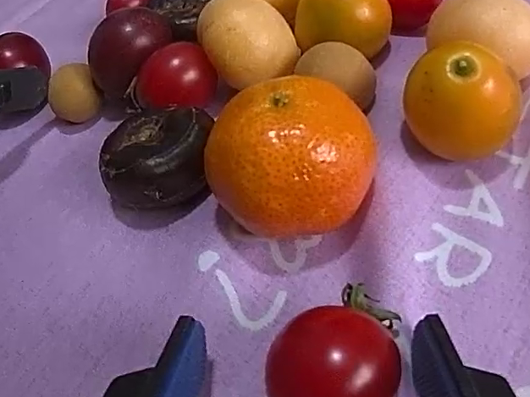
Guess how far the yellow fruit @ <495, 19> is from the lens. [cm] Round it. The range from the camera to the yellow fruit @ <495, 19> is 17 centimeters.
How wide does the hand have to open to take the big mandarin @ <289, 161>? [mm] The big mandarin @ <289, 161> has a width of 48 millimeters.
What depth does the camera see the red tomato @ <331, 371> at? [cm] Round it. Measured from the camera, the red tomato @ <331, 371> is 10 centimeters away.
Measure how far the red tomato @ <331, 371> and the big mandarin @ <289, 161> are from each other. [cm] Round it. The 3D distance between the red tomato @ <331, 371> and the big mandarin @ <289, 161> comes to 5 centimeters.
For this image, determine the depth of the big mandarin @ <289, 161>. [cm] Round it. The z-distance from the camera to the big mandarin @ <289, 161> is 13 centimeters.
